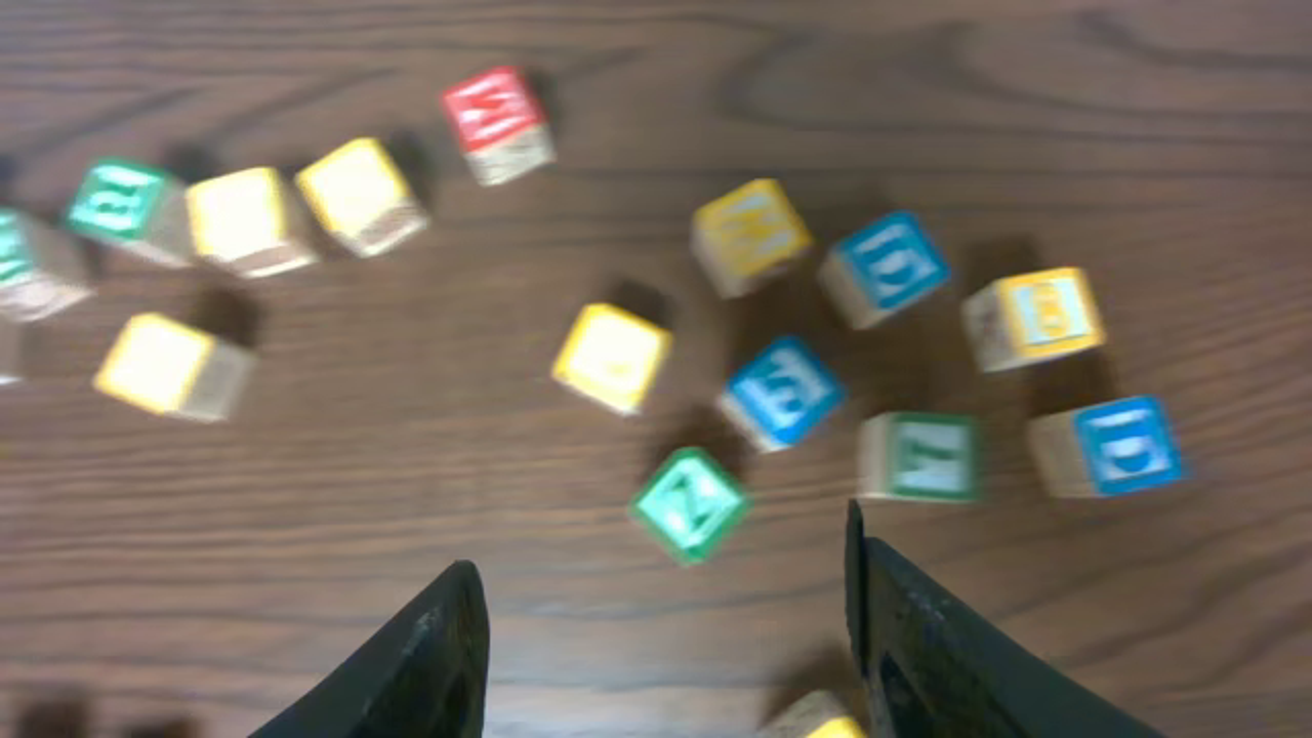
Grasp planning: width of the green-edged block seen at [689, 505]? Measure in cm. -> 3.2 cm
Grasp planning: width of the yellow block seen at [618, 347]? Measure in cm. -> 3.3 cm
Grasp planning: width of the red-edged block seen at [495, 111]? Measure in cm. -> 3.2 cm
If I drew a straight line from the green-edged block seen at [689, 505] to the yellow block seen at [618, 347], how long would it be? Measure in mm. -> 61 mm
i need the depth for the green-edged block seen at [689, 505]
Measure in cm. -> 22.9 cm
